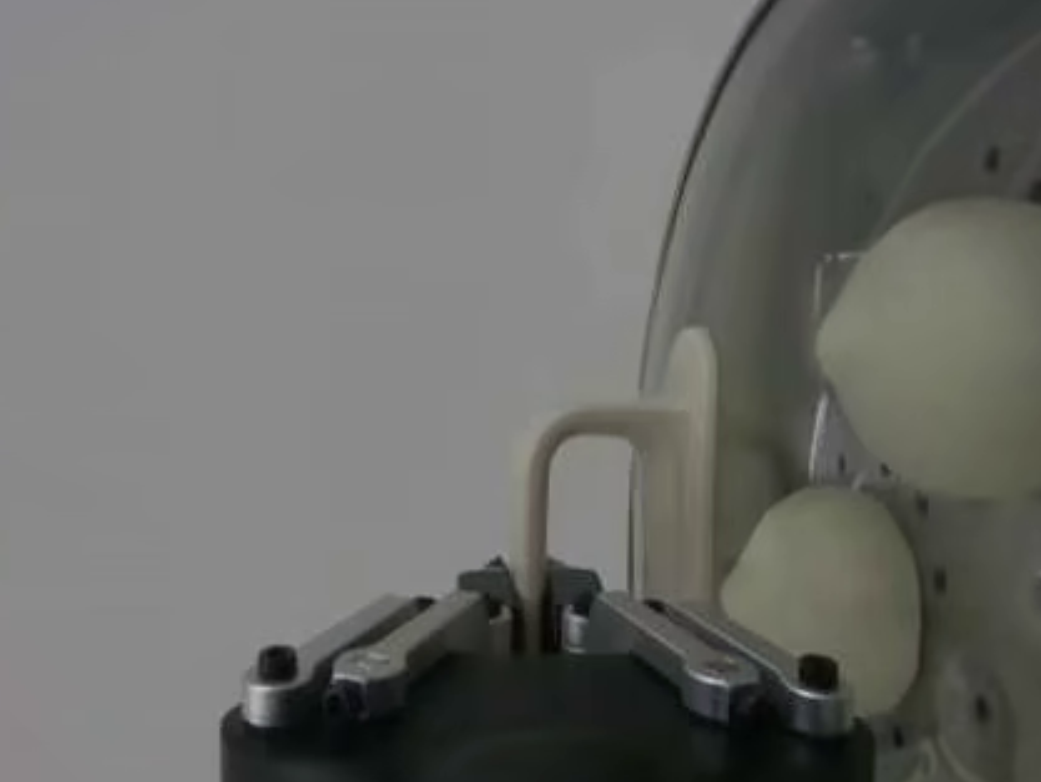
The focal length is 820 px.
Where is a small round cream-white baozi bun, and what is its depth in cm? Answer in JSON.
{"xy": [969, 326], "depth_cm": 19.1}
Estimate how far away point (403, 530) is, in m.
0.513
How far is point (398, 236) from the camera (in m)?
0.503
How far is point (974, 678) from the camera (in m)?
0.226
